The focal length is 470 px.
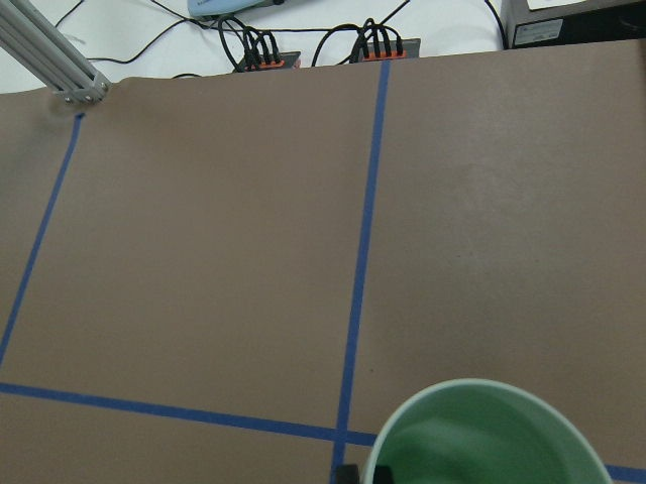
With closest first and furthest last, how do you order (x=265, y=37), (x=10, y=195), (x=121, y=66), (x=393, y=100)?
(x=393, y=100) → (x=10, y=195) → (x=265, y=37) → (x=121, y=66)

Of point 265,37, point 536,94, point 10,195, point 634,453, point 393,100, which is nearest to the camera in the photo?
point 634,453

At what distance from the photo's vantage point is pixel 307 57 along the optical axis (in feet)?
2.270

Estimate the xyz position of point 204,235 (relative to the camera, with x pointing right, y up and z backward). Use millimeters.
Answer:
(-130, 5, -509)

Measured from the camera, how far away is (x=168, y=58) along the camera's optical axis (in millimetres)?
783

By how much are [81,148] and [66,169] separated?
0.033m

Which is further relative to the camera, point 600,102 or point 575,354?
point 600,102

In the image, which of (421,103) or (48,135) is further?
(48,135)

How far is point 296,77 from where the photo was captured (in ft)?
1.830

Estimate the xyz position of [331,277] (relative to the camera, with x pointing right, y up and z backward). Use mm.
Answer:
(8, -37, -455)

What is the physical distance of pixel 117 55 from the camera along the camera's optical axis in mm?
819

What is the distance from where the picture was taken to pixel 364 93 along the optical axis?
20.66 inches

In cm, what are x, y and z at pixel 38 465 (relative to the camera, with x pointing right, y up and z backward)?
(-28.2, -22.4, -45.9)

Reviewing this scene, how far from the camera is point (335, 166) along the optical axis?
1.638ft

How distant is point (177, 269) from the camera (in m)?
0.502

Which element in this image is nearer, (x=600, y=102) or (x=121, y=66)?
(x=600, y=102)

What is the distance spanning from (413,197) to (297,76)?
0.217 m

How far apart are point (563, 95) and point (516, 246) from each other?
0.169 metres

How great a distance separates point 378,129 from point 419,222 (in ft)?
0.390

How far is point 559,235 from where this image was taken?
41.6 centimetres

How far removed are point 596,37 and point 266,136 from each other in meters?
0.409

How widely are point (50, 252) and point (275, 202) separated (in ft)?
0.927

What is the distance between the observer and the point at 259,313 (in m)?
0.460
